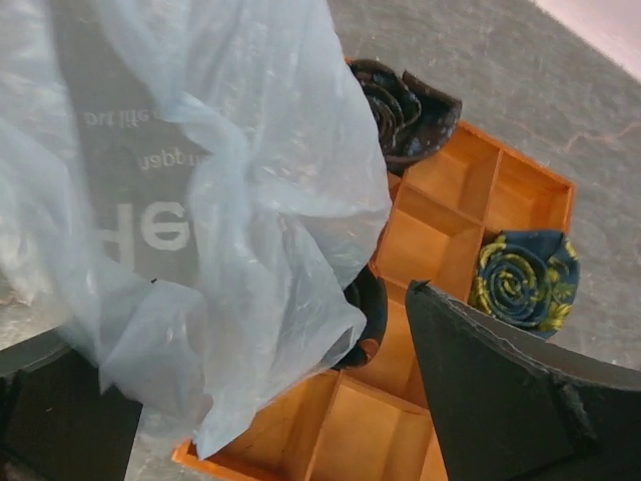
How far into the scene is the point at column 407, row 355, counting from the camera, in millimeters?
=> 380 millimeters.
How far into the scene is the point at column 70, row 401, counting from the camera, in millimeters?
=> 83 millimeters.
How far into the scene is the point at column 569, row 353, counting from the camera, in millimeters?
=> 88 millimeters.
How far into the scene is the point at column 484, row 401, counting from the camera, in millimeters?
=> 94 millimeters.
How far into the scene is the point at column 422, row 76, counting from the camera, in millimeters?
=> 473 millimeters.
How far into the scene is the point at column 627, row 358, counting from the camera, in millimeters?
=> 472 millimeters.
